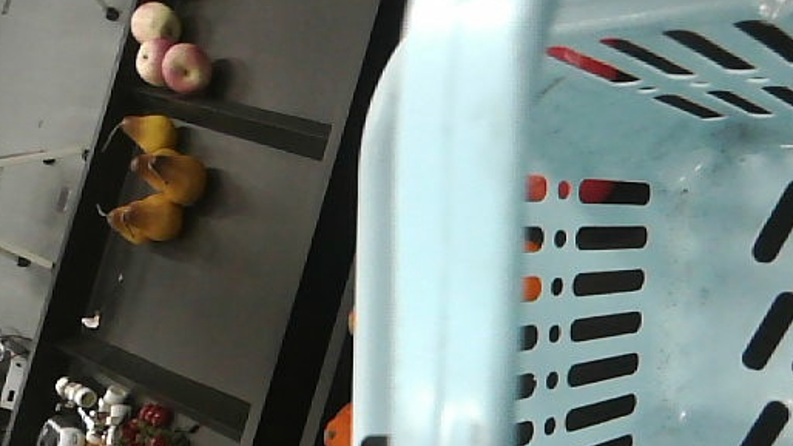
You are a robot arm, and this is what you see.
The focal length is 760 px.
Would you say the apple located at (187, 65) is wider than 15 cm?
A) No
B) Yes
A
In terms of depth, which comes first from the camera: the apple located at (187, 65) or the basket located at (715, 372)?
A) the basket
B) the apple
A
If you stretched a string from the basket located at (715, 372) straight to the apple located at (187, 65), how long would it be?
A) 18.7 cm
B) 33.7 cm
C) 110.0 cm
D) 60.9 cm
C
